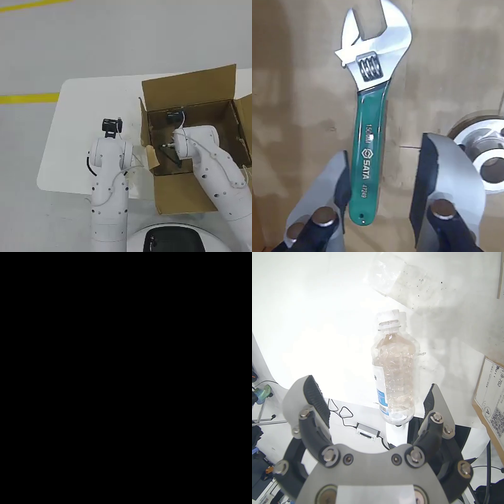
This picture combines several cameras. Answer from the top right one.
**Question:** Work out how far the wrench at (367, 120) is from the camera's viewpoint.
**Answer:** Depth: 149 millimetres.

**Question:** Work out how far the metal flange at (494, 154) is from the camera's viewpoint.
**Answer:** Depth: 141 millimetres.

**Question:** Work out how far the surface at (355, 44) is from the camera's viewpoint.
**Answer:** Depth: 144 millimetres.

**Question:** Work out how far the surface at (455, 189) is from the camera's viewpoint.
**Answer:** Depth: 95 millimetres.

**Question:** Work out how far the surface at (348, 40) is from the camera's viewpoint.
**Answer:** Depth: 144 millimetres.

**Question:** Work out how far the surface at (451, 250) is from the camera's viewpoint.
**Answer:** Depth: 69 millimetres.

